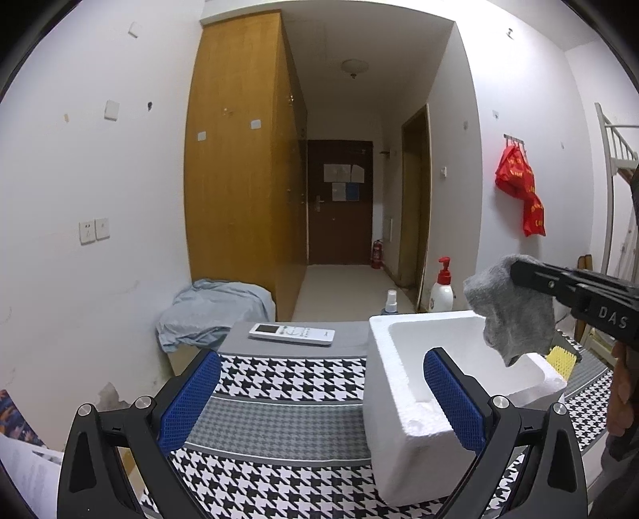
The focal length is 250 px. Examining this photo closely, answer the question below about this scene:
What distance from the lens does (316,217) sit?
3837 millimetres

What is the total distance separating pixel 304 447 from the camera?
0.883 feet

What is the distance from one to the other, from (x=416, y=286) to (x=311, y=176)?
231.0cm

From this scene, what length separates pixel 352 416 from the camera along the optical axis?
12.70 inches

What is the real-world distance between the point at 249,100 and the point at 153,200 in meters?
0.808

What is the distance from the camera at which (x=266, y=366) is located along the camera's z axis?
445mm

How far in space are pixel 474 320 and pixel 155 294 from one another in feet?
4.433

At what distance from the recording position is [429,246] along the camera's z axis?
208.9 cm

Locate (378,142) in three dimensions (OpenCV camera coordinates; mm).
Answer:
(916, -2168, 3439)

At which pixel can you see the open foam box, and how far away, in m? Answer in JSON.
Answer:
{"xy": [403, 439], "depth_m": 0.130}

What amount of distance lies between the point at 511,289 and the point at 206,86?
1807mm

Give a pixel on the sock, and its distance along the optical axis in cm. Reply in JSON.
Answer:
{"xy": [511, 307], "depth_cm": 15.0}

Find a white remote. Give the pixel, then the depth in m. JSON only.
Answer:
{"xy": [291, 334], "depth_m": 0.529}

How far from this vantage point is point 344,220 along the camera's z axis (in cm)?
384.0

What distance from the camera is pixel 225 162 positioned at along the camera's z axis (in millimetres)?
1274

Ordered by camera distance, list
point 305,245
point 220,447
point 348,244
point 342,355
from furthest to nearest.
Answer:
point 348,244 > point 305,245 > point 342,355 > point 220,447

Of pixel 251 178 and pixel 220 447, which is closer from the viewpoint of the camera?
pixel 220 447

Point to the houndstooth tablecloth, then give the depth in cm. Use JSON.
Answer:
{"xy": [279, 379], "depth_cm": 40.9}

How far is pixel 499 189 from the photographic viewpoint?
1.170 m

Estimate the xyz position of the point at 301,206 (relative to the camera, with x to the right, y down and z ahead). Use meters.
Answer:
(-0.244, -0.896, 3.004)

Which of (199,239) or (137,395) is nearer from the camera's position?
(137,395)
